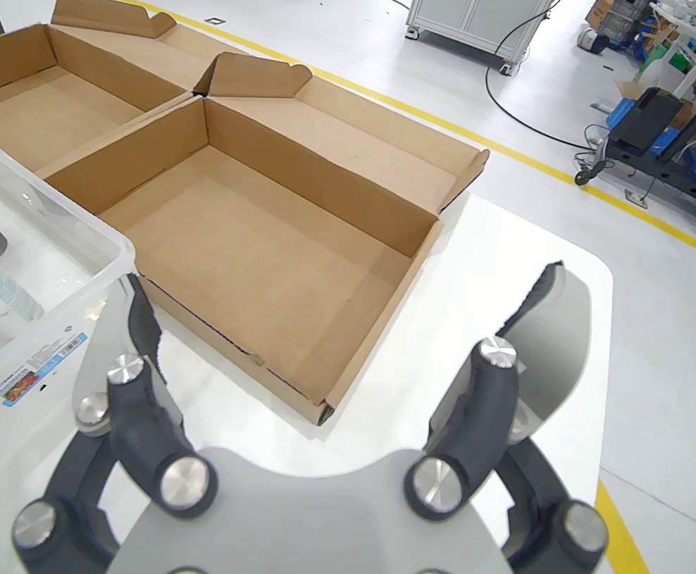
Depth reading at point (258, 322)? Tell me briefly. Point (258, 322) is at a depth of 0.315 m.
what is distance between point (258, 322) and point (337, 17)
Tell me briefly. Point (258, 322) and point (337, 17) are 3.159 m apart.
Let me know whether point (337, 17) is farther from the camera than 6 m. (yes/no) No
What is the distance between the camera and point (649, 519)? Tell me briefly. Point (649, 519) lies at roughly 0.882 m from the camera.
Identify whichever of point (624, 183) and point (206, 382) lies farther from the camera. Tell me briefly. Of point (624, 183) and point (206, 382), the camera is farther from point (624, 183).
